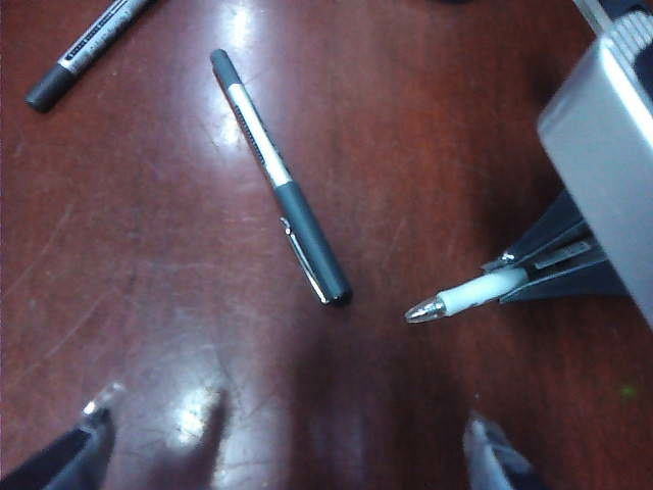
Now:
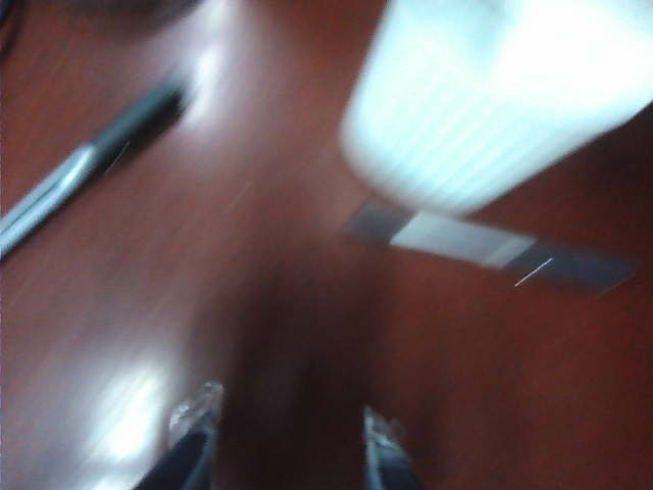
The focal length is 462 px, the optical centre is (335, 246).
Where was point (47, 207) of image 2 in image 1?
[113, 27]
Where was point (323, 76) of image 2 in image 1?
out of view
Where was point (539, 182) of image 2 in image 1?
out of view
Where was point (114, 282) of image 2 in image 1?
[172, 80]
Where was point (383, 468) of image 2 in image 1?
on the gripper
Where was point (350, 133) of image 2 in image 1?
out of view
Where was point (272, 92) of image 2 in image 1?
out of view
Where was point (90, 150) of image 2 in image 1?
out of view
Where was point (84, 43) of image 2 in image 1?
out of view
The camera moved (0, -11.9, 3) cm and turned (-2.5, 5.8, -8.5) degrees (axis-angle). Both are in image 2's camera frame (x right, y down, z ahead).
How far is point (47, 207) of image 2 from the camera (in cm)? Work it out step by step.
In image 1: (113, 27)
Lens distortion: small
With the camera's turn undone = (113, 27) rotated by (2.5, -5.8, 8.5) degrees = (86, -48)
Parallax in y = -48 - 207 = -255 px
Pixels from centre = -48 - 246 = -294 px
Depth = (focal length * move down - pixels from centre * move ahead) / parallax = (462 * (-11.9) - (-294) * 3) / (-255) = (-5497.8 - (-882)) / (-255) = -4615.8 / (-255) = 18.1 cm
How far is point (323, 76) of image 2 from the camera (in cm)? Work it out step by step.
In image 1: out of view, so can't triangulate
Depth by eye ≈ 23.2 cm
